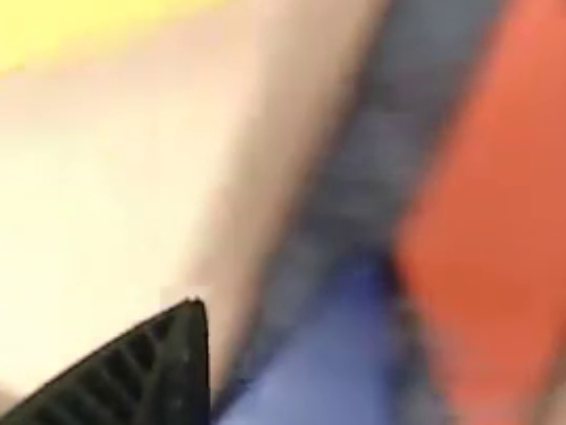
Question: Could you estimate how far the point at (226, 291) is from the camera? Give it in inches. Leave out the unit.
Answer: 5.8

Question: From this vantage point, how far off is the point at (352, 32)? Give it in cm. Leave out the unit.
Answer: 13.8

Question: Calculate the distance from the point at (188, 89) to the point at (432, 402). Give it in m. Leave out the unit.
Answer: 0.062

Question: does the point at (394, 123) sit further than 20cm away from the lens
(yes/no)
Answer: no

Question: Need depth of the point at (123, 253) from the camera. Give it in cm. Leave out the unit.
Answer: 14.9

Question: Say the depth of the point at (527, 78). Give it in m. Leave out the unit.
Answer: 0.133

